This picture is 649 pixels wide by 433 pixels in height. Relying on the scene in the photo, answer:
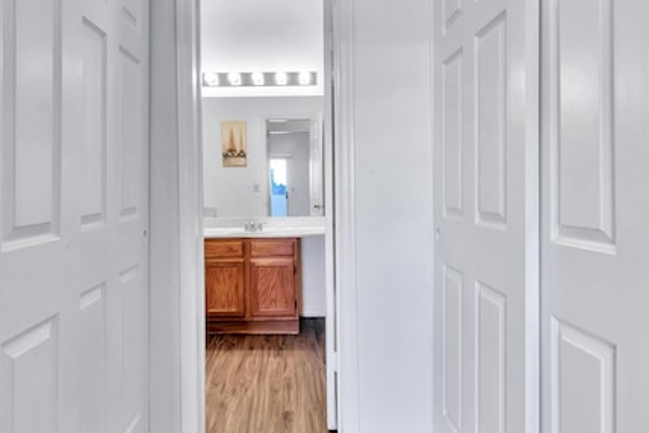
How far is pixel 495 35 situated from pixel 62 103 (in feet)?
3.63

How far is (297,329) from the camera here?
144 inches

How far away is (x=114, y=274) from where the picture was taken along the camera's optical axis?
1438 mm

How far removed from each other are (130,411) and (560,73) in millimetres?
1639

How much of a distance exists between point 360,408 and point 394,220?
74 cm

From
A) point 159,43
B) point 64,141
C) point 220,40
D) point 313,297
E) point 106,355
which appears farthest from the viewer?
point 313,297

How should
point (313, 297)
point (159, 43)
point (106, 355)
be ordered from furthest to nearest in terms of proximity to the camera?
point (313, 297), point (159, 43), point (106, 355)

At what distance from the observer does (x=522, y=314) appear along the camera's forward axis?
1.19 metres

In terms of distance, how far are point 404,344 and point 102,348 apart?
1110mm

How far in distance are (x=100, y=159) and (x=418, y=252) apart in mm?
1195

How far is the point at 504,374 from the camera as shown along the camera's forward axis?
130 cm

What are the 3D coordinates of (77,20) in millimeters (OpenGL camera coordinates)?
(-600, 476, -1111)

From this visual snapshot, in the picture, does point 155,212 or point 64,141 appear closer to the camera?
point 64,141

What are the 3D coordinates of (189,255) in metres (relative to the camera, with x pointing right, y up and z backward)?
(-0.53, -0.15, -1.86)

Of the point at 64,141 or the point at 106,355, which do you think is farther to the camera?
the point at 106,355

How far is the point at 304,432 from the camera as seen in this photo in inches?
84.0

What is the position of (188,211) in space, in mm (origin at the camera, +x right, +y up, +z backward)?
(-534, 22, -1843)

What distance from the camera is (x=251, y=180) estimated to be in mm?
3812

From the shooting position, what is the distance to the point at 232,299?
3546 mm

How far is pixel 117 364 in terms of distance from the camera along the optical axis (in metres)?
1.49

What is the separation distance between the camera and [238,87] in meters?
3.81

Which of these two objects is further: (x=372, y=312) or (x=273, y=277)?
(x=273, y=277)

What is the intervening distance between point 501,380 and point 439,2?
1.30 m
